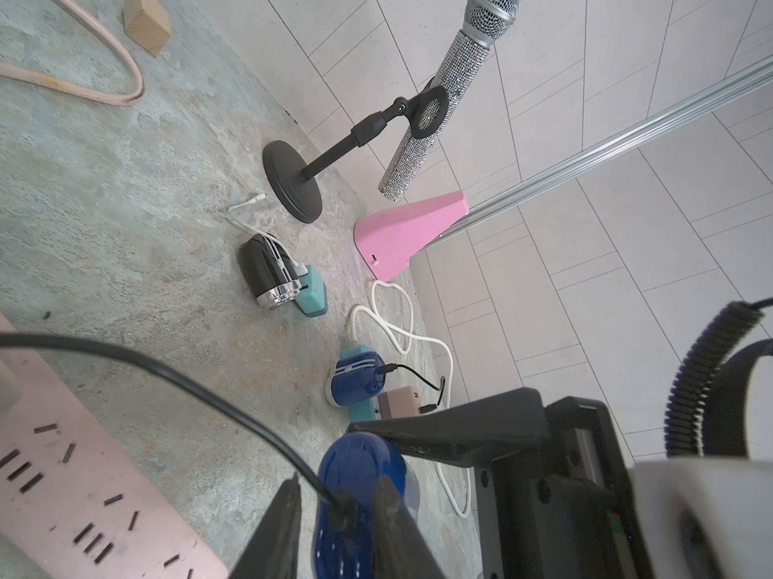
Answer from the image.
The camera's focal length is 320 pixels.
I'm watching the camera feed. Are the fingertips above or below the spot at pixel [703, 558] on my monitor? Above
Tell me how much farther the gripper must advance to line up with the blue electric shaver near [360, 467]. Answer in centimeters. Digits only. 2.0
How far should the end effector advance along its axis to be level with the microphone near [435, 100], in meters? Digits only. 0.377
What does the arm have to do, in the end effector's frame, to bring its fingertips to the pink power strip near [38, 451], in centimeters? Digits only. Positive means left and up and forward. [+13.6, -3.4, +4.0]
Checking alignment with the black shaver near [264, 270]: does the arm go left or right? left
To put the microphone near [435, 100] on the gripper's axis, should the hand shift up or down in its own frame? up
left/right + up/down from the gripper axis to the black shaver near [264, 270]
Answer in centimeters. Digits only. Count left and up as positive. [+7.2, -2.8]
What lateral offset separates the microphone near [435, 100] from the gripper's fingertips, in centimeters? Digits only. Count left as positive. -11.4
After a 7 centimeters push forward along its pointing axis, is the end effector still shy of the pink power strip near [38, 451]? No
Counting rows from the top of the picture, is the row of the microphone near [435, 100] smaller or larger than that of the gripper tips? Smaller
